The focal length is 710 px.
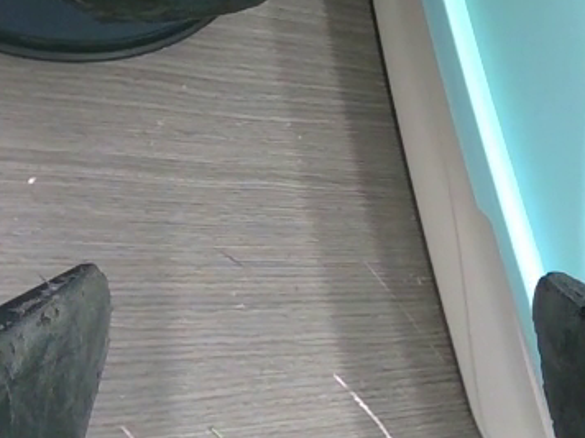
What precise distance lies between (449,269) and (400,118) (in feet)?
0.29

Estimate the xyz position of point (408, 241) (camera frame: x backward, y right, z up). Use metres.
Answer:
(-0.391, 0.065, -0.012)

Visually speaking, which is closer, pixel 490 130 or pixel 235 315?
pixel 490 130

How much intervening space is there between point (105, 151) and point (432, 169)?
0.16 m

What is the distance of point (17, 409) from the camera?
0.11m

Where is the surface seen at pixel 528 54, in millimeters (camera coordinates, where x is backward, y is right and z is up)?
(-297, 102, 71)

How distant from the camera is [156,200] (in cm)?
33.7

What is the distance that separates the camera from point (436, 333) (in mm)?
384

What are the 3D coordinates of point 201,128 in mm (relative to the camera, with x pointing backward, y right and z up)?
(-355, -45, 45)

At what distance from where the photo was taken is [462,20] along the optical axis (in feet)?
1.04

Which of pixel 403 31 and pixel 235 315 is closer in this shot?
pixel 235 315

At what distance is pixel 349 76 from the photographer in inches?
15.82

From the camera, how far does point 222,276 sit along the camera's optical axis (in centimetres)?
34.1

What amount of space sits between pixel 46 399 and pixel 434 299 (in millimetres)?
297

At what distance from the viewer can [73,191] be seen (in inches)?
12.67

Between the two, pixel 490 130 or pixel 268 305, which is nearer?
pixel 490 130

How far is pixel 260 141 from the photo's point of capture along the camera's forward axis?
0.37m

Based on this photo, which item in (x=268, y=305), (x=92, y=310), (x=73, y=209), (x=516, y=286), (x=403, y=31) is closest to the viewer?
(x=92, y=310)

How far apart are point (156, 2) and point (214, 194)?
0.581ft

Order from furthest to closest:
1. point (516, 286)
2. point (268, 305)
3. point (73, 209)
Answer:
point (268, 305) → point (73, 209) → point (516, 286)

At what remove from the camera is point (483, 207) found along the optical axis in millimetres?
306

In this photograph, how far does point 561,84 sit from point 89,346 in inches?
8.87

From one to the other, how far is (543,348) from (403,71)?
267 mm
